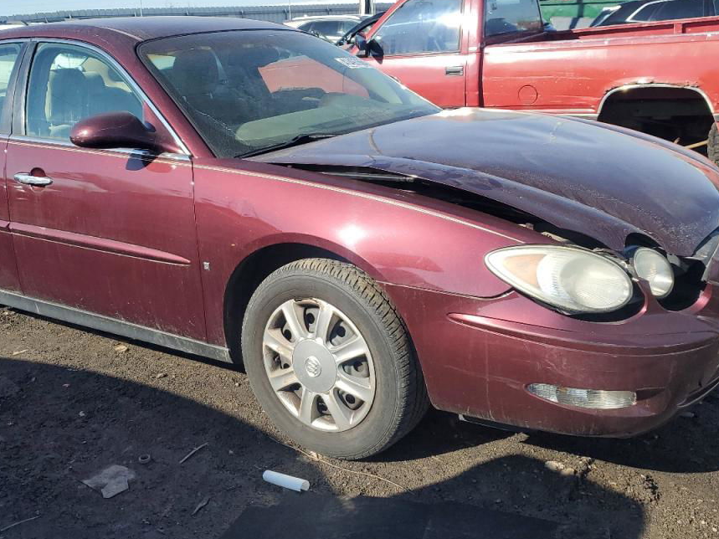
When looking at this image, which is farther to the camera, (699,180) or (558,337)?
(699,180)

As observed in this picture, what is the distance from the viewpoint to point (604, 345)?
2.64m

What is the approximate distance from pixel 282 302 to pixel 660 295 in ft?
4.33

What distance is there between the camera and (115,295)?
147 inches

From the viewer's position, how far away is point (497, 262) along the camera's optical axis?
2.73 meters

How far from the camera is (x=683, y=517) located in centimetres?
283

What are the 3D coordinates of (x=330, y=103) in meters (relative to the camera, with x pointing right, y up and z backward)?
(-0.14, 0.81, -4.05)

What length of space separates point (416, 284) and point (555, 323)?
464mm

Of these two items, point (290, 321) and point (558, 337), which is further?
point (290, 321)

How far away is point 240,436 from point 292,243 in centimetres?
85

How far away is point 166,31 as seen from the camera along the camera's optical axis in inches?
156

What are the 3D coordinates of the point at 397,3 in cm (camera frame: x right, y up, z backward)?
(38, 268, -843)

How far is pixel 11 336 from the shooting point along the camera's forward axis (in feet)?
15.1

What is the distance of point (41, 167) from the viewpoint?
3820mm

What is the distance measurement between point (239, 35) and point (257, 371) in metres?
1.78

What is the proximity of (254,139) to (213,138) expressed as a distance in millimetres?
187

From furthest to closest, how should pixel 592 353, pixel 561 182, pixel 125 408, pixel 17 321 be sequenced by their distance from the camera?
pixel 17 321 > pixel 125 408 > pixel 561 182 > pixel 592 353

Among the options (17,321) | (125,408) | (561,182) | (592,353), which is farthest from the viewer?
(17,321)

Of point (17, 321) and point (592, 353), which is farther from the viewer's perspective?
point (17, 321)

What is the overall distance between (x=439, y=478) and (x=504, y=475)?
23 cm

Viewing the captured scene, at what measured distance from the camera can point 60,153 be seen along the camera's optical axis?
3771 millimetres

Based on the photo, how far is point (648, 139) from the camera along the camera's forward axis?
407cm

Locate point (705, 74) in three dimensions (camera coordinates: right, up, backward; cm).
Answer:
(286, 162, -714)
